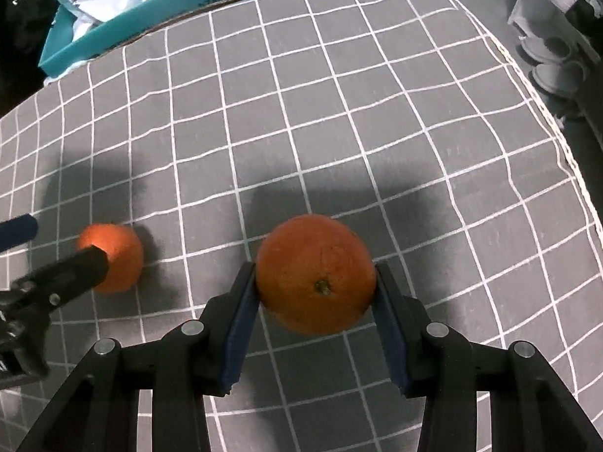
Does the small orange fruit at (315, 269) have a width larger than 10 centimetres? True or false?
false
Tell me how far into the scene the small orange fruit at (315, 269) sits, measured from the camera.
9.2 centimetres
